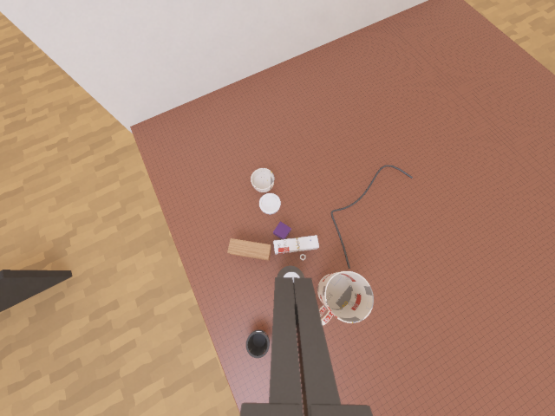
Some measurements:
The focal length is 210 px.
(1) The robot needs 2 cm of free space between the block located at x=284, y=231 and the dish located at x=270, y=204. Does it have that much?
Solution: Yep
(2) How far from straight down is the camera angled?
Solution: 17 deg
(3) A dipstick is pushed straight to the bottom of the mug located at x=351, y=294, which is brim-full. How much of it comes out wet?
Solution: 10 cm
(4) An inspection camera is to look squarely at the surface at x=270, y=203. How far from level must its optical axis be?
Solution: 90 deg
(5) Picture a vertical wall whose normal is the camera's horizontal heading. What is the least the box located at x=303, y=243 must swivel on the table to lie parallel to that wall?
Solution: 7 deg
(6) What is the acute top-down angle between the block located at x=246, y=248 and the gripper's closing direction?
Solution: 9 deg
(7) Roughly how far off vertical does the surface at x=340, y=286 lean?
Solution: 90 deg
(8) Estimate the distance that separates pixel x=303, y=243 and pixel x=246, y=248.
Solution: 13 cm
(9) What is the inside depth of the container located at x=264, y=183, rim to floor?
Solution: 2 cm
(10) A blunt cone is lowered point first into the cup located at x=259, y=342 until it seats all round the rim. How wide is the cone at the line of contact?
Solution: 4 cm
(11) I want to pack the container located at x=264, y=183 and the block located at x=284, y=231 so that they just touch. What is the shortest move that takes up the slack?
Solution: 9 cm
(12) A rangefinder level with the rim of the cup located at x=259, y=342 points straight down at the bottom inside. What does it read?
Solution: 3 cm
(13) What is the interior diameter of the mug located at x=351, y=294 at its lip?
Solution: 8 cm
